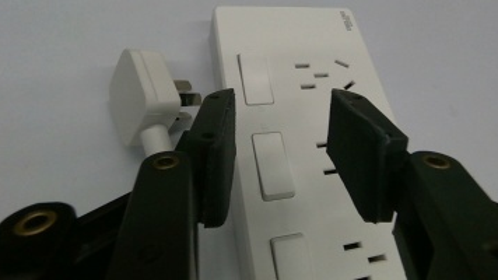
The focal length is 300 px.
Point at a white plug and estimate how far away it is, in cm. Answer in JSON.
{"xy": [144, 100], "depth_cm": 12.1}
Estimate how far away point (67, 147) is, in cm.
14.2
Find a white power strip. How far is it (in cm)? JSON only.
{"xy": [291, 53], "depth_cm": 16.2}
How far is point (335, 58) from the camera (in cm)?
16.6
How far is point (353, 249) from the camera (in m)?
0.122
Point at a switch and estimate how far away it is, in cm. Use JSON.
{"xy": [277, 184], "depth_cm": 12.7}
